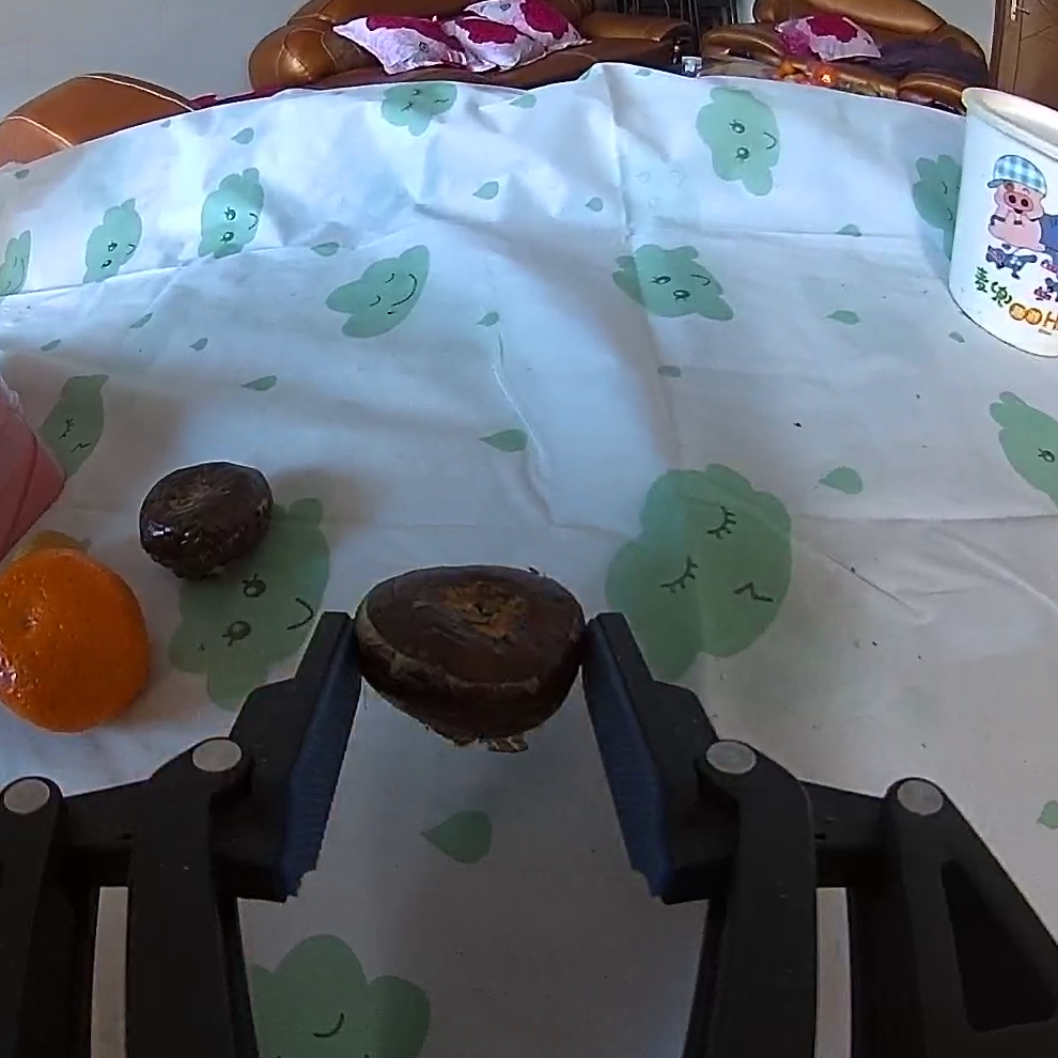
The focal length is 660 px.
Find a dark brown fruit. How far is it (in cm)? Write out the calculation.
Location: (468, 653)
Edge pixels: (355, 639), (578, 668)
Apparent span = √((578 - 355)² + (668 - 639)²) = 225 px
Actual span ≈ 3.9 cm
Distance from the camera = focal length × actual span / apparent span = 660 × 3.9 / 225 = 11.4 cm
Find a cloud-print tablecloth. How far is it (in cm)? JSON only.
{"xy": [568, 368], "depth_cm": 21.3}
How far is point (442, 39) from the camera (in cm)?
217.1
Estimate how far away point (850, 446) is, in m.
0.18
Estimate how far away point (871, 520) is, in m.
0.16
